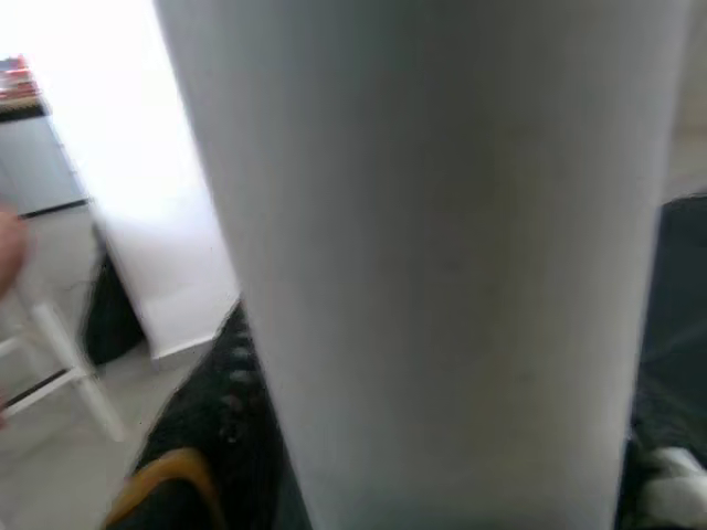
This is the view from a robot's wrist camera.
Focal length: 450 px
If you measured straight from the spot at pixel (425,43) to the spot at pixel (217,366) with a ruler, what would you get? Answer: Around 5.0 centimetres.
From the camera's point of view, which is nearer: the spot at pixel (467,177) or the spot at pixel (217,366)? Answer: The spot at pixel (467,177) is closer.
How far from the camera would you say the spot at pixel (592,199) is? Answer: Around 4.4 centimetres.
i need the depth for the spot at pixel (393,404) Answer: About 5.2 centimetres.
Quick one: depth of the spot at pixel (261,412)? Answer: Maybe 6.2 centimetres.
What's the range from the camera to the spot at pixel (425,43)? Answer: Maybe 3.6 centimetres.
